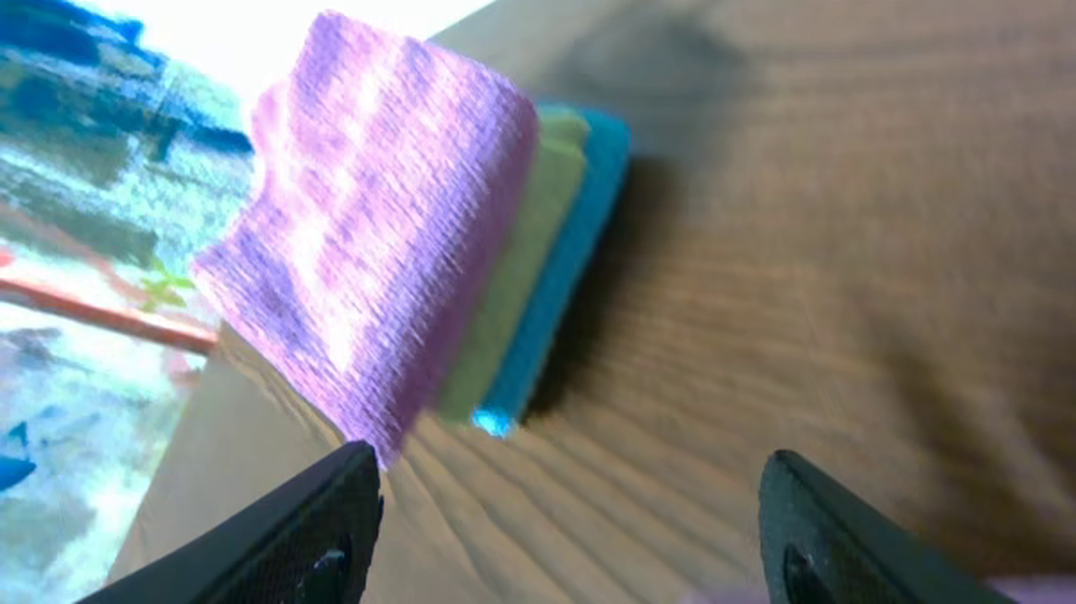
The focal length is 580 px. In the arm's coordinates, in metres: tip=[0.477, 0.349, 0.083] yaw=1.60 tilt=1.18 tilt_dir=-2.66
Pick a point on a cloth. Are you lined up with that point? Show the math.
Cloth: at (345, 273)
Spot straight below the gripper: (814, 543)
Gap right in the picture ≈ -0.095 m
Gap up in the picture ≈ 0.080 m
Picture right, in the arm's axes = (cos(yaw), sin(yaw)) = (cos(1.60), sin(1.60)) = (-0.029, 1.000)
Picture up, in the arm's axes = (-sin(yaw), cos(yaw)) = (-1.000, -0.029)
Move = gap right × picture right + gap up × picture up = -0.095 × (-0.029, 1.000) + 0.080 × (-1.000, -0.029) = (-0.077, -0.097) m
Goal = tip + move = (0.477, 0.349) + (-0.077, -0.097) = (0.400, 0.252) m
Distance to move = √((-0.077)² + (-0.097)²) = 0.124 m
Lined up (within 0.02 m)? 0.124 ≥ 0.02, so no
